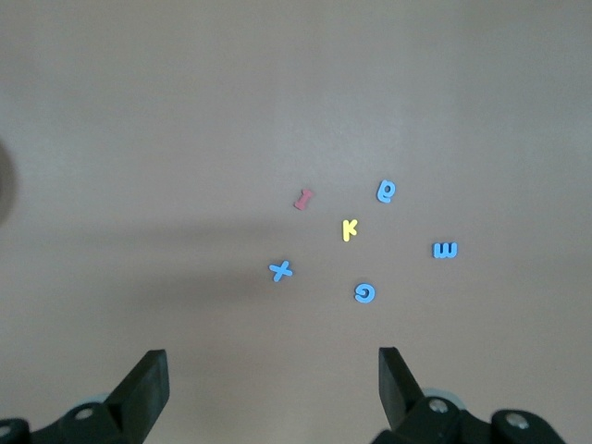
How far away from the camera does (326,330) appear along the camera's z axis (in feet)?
1.928

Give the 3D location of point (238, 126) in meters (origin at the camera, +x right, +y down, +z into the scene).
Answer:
(-0.091, -0.148, 0.545)

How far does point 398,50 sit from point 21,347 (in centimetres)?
76.3

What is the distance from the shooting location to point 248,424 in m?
0.606

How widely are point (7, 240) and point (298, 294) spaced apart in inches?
18.39

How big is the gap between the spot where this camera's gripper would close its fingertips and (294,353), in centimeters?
45.5

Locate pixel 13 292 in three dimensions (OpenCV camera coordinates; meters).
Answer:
(-0.458, 0.111, 0.570)

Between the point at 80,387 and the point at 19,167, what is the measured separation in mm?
368

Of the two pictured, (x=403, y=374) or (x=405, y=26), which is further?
(x=405, y=26)

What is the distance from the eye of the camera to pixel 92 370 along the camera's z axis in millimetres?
589

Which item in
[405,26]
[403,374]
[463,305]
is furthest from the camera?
[463,305]

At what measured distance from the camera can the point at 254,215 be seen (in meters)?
0.562

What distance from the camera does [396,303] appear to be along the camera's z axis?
1.917 ft

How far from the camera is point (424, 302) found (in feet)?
1.919

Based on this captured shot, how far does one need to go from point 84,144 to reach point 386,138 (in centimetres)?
46.3

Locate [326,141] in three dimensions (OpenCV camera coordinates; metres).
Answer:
(0.043, -0.127, 0.550)

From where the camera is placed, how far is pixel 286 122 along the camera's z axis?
1.791ft

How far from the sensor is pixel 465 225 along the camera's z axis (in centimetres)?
57.0

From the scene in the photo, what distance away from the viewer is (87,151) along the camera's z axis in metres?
0.545

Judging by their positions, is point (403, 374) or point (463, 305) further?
point (463, 305)

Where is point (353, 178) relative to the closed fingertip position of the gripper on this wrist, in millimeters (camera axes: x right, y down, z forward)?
(98, -130, 394)

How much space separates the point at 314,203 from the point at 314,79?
18.9cm

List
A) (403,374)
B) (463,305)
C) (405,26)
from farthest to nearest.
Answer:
(463,305), (405,26), (403,374)

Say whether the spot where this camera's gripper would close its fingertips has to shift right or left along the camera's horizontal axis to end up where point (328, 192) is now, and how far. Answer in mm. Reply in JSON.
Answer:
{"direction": "right", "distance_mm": 59}

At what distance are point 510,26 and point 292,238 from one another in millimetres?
460

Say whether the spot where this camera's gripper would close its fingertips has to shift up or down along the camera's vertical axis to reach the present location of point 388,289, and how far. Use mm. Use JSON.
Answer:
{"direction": "down", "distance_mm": 47}

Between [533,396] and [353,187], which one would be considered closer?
[353,187]
